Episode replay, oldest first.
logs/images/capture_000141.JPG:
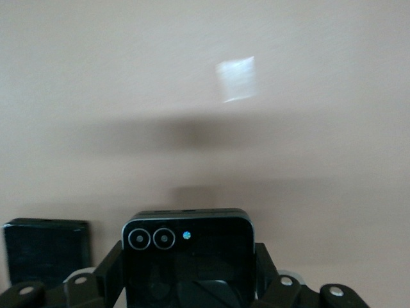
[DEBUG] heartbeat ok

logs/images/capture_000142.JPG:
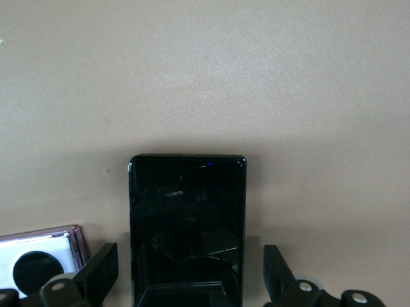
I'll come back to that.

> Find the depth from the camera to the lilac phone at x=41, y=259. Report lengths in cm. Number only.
14.9
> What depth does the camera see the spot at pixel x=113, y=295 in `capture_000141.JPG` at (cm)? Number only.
12.8
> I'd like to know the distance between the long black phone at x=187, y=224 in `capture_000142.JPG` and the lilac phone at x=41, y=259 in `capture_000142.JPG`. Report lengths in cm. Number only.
9.1
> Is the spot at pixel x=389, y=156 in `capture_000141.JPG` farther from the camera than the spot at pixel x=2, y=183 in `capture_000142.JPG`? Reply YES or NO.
YES
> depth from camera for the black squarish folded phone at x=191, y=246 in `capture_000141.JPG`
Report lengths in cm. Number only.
13.1
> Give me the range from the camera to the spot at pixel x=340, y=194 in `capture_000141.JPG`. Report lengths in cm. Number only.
21.8
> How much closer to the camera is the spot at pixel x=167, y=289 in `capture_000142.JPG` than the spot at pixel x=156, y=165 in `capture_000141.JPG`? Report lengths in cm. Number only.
5.6
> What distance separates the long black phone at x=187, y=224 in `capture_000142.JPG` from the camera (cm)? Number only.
15.0
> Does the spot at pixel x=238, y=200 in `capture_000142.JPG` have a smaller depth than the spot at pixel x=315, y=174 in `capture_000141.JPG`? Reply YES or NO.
YES
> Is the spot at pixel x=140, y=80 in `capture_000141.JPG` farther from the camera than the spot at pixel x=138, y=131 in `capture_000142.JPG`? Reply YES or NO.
YES
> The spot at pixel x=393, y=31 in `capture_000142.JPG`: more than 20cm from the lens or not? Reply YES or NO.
NO
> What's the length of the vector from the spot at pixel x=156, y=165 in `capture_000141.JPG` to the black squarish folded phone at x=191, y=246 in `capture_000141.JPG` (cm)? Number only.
9.6
